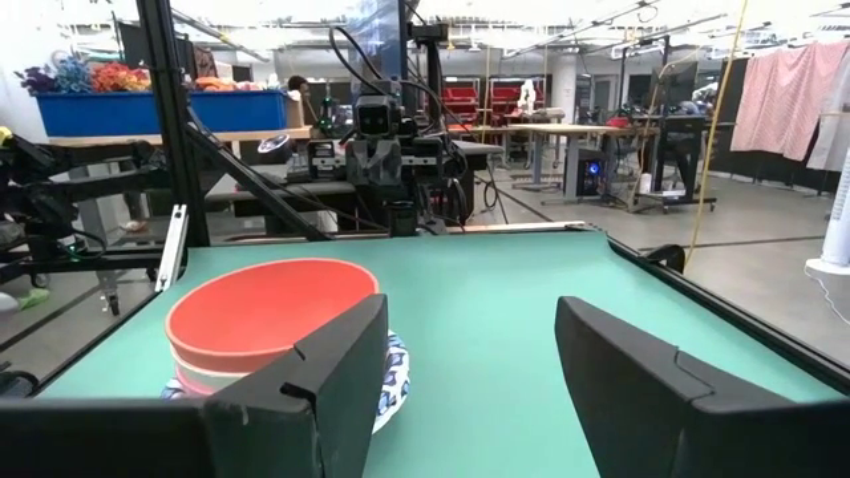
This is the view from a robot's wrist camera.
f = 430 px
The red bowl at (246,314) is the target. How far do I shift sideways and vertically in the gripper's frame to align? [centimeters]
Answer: 16.4 left / 12.4 down
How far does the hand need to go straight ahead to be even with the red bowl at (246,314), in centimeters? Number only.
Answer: 21.5
